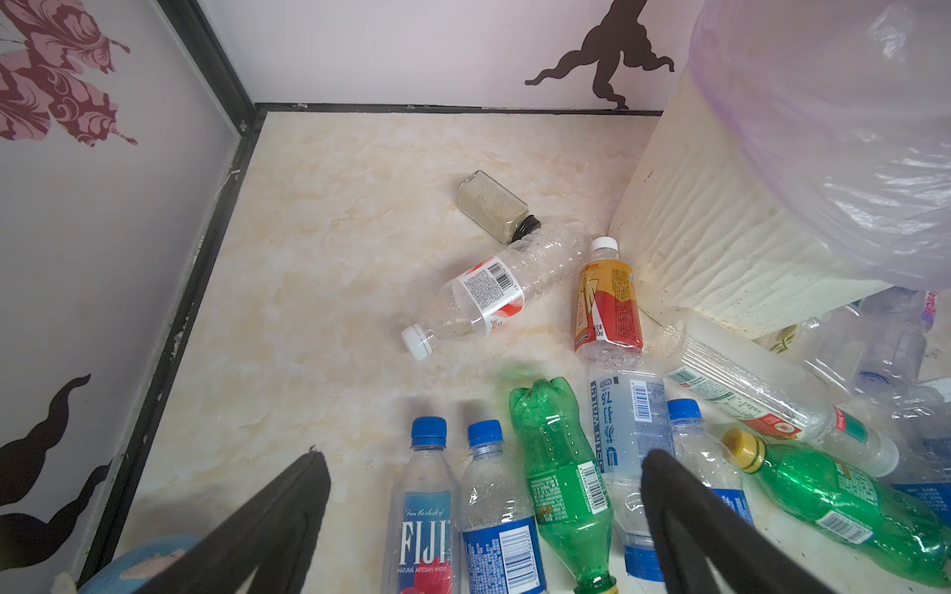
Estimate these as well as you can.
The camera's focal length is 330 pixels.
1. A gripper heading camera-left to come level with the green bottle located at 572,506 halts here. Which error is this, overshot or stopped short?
overshot
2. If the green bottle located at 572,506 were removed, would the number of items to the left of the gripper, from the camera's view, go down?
no
